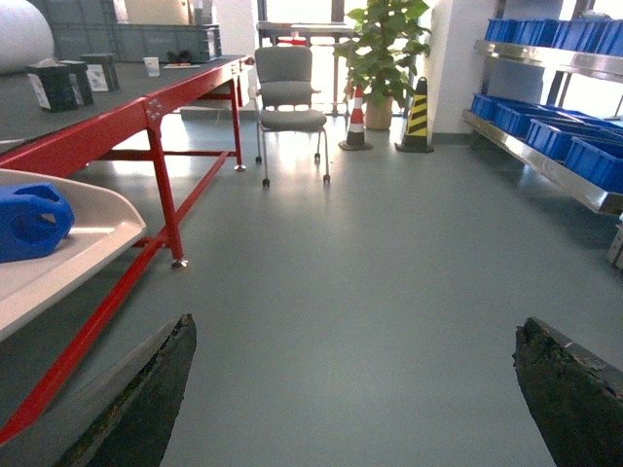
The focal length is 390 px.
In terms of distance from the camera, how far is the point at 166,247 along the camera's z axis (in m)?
1.909

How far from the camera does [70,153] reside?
105.4 cm

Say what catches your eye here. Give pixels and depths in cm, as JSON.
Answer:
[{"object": "shelf", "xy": [545, 161], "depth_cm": 234.8}, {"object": "tray", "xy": [59, 264], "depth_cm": 27.7}]

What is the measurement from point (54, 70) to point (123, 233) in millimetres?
1172

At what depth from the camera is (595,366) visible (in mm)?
78

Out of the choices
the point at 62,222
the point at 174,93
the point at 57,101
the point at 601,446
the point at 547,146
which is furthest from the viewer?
the point at 547,146

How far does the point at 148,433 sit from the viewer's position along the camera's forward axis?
0.078 m

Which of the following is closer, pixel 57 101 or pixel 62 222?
pixel 62 222

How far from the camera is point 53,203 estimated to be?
28.6 cm

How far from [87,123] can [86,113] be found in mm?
128

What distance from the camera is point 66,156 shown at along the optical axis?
104.0cm

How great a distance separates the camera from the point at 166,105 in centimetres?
169.0

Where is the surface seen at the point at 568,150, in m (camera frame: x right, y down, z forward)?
(1.489, -0.540, 2.306)

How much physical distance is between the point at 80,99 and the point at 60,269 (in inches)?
51.90

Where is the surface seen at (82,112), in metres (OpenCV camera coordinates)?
(-0.751, -0.412, 1.242)

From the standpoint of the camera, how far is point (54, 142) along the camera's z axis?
0.989m

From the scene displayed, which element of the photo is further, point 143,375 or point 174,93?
point 174,93
